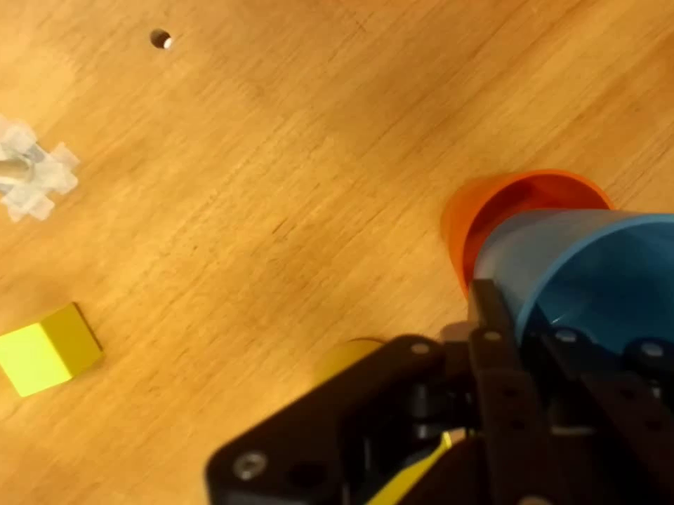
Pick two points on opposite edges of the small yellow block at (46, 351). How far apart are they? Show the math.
Real span ≈ 3.3 cm
Opposite edges: (33, 324), (60, 382)
Span in the image = √((60 − 33)² + (382 − 324)²) = 64 px
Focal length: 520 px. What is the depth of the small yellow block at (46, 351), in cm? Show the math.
Depth = focal length × real span / span in the image = 520 × 3.3 / 64 = 26.8 cm
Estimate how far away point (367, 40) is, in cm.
27.3
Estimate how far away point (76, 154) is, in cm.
26.8
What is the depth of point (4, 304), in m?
0.282
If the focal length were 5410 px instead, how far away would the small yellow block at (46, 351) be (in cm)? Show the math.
Depth = focal length × real span / span in the image = 5410 × 3.3 / 64 = 279.0 cm
